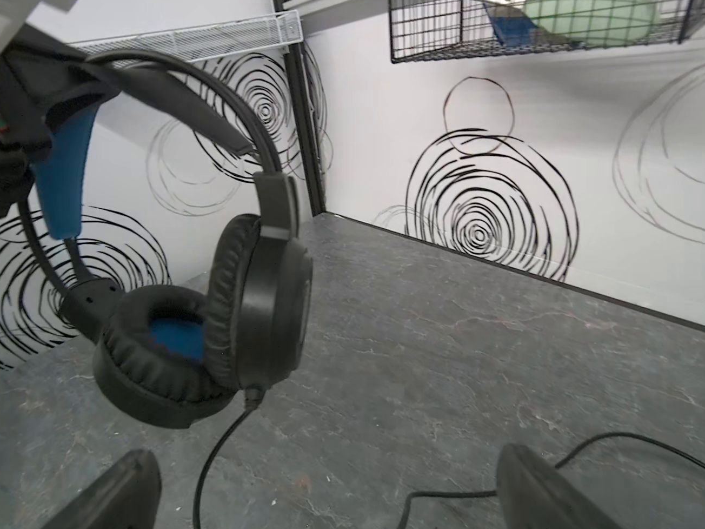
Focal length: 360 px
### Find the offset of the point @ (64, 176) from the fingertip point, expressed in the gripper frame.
left by 16.5 centimetres; up by 2.6 centimetres; forward by 16.9 centimetres

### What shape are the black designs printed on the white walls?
They are roughly circular, arranged as concentric rings.

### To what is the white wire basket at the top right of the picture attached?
The wire basket at the top right is black rather than white, and its attachment is not clearly visible.

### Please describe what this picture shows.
A pair of headphones with blue inner parts is held above a dark grey, stone-patterned surface, with white walls bearing black ring designs and wire racks in the background.

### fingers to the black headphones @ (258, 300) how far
11.7 centimetres

